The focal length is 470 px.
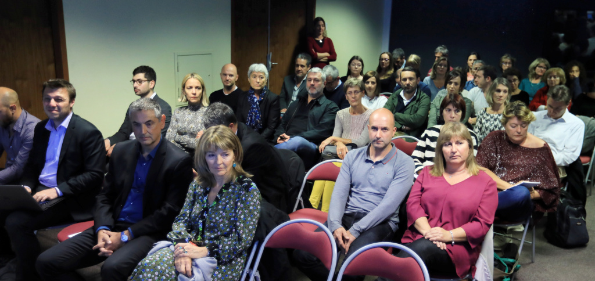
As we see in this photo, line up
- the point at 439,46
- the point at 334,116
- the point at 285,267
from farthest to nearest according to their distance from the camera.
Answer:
the point at 439,46 > the point at 334,116 > the point at 285,267

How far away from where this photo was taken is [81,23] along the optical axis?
4.85 metres

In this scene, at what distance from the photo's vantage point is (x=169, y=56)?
5750 mm

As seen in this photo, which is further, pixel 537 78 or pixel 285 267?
pixel 537 78

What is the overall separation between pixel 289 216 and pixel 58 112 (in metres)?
1.66

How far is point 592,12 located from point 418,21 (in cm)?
290

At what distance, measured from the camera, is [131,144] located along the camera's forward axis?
2879 mm

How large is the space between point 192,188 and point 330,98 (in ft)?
11.3

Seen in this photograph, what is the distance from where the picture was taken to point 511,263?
10.6 feet

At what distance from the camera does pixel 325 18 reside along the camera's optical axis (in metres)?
8.14

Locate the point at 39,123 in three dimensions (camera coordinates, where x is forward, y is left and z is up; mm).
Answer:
(3176, 1735, 115)

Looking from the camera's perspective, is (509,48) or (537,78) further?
(509,48)

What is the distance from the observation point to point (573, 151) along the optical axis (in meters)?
4.10

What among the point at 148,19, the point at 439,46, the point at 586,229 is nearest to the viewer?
the point at 586,229

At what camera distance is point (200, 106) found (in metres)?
4.31

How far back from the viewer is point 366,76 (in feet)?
17.4

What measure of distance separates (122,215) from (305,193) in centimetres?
131

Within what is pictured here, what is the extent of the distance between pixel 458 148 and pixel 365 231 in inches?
28.6

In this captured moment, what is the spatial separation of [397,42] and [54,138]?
302 inches

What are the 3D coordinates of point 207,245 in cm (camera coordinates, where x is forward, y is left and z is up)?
(239, 46, -53)

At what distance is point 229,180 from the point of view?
2.48m

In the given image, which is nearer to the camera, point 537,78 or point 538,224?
point 538,224

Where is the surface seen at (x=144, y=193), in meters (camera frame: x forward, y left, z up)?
(2.74, 0.89, -0.31)
